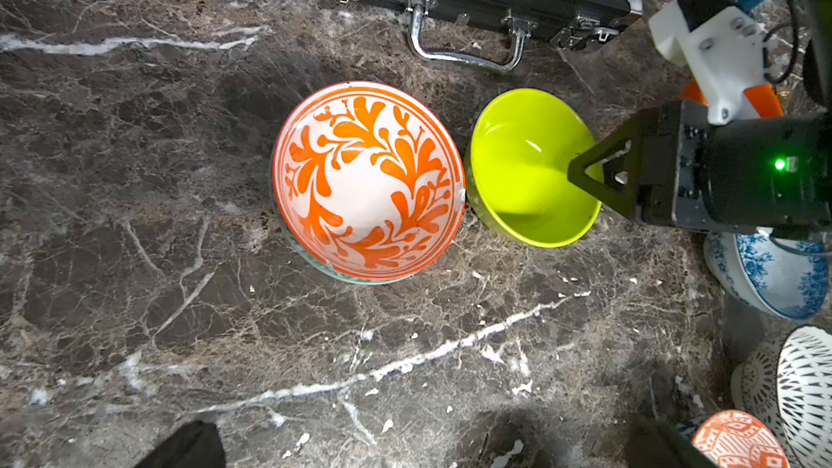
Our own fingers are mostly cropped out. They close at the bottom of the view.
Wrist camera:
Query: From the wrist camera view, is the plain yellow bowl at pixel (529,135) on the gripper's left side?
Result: no
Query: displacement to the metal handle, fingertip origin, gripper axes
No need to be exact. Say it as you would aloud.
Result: eight centimetres right, five centimetres up, thirty-three centimetres forward
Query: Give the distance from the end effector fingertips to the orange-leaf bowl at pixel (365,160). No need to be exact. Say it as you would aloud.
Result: twenty-one centimetres
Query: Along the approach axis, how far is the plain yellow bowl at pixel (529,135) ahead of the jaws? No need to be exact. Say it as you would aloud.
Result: twenty-five centimetres
